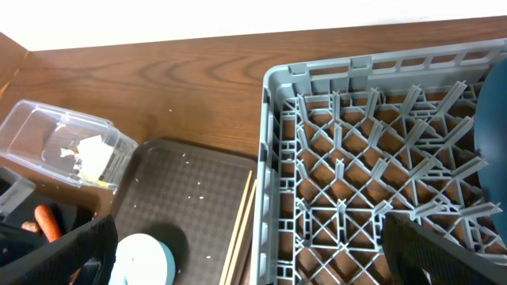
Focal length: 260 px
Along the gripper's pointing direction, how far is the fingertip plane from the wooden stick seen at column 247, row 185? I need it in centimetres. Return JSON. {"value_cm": 31.1}
